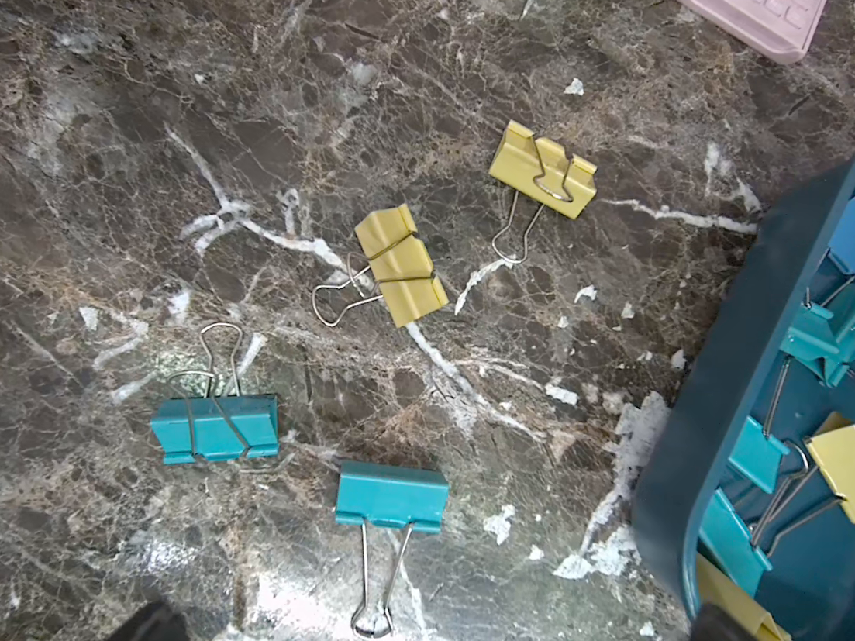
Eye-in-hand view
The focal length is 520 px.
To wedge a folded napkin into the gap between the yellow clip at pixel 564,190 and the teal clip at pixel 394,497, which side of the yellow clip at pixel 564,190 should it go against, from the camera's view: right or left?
left
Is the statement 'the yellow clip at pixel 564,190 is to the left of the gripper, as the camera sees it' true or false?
false
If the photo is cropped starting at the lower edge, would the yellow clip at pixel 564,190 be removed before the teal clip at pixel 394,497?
no
